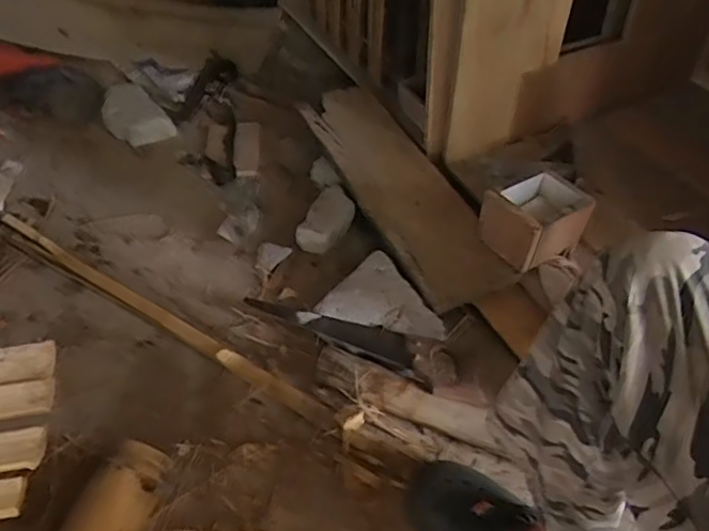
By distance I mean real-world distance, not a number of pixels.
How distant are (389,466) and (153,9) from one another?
1.640 metres

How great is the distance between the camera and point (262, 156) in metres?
1.452

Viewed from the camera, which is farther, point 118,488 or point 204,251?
point 204,251

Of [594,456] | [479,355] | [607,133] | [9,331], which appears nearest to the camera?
[594,456]

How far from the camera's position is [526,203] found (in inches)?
44.39

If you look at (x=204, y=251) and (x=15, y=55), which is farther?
(x=15, y=55)

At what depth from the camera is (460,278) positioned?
1061 millimetres

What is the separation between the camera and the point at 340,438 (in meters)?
0.917

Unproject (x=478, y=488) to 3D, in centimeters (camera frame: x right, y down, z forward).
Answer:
(16.7, 30.0, 80.1)

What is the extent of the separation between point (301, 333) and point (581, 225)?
52.4 cm

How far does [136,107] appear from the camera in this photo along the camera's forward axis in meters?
1.449

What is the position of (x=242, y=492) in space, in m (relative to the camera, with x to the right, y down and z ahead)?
(-0.163, 0.330, 0.879)

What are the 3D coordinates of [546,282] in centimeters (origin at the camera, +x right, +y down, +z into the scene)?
(33.1, 2.9, 102.0)

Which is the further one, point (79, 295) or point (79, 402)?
point (79, 295)

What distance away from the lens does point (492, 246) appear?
105.4 centimetres

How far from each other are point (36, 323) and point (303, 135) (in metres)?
0.703

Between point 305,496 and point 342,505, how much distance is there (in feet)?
0.187

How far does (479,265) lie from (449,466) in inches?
14.67

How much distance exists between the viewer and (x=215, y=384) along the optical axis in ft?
3.312

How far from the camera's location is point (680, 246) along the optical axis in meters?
0.467

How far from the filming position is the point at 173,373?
3.364 feet

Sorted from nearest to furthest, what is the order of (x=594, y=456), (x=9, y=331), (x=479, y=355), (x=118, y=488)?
(x=594, y=456) → (x=118, y=488) → (x=479, y=355) → (x=9, y=331)

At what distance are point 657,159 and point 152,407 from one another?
3.767 feet
